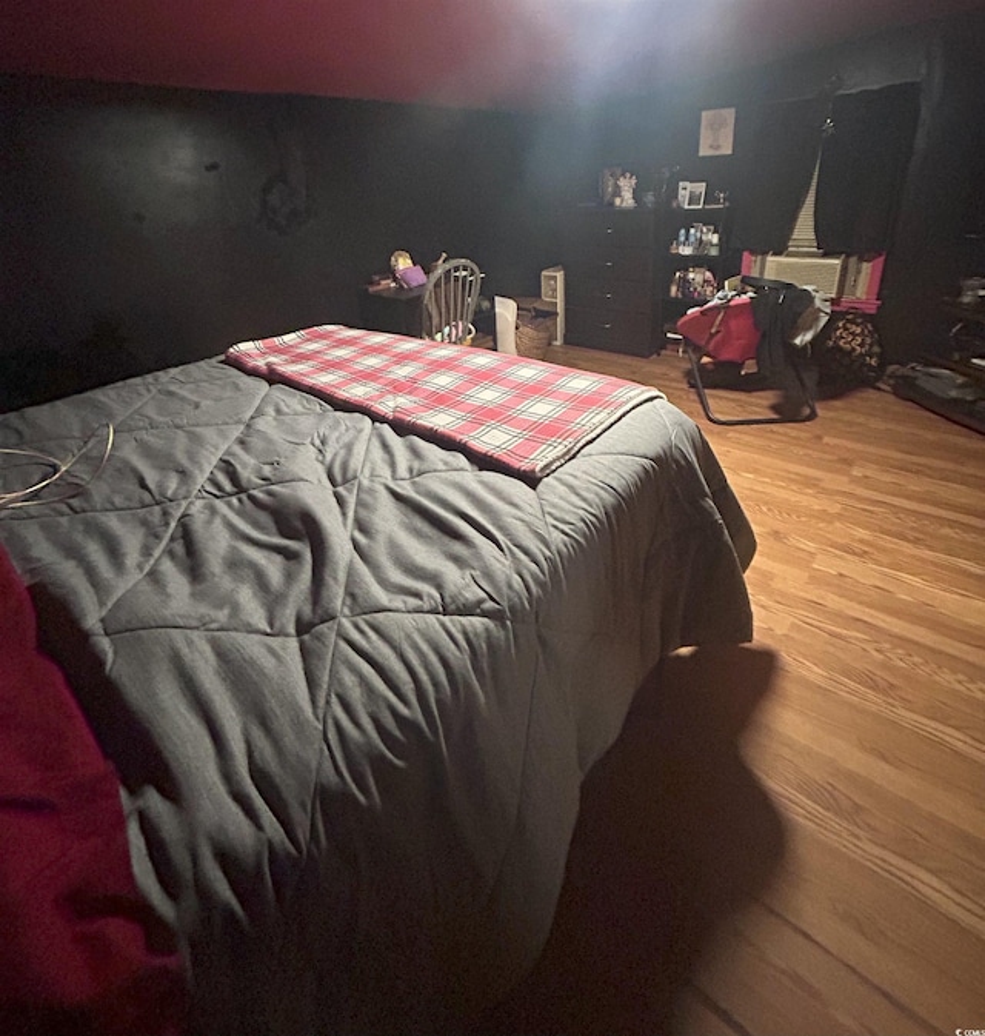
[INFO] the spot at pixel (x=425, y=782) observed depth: 148 cm
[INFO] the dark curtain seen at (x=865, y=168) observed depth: 434 cm
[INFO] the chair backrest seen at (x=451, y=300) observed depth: 432 cm
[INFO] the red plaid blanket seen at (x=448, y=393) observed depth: 231 cm
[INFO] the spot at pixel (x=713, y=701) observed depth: 240 cm
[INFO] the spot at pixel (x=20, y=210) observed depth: 328 cm
